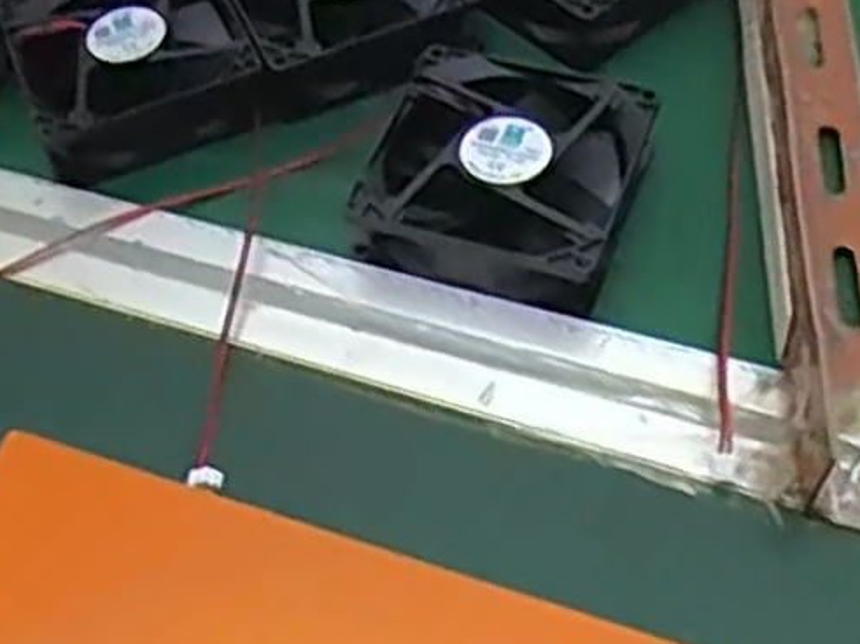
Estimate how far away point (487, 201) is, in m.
0.377
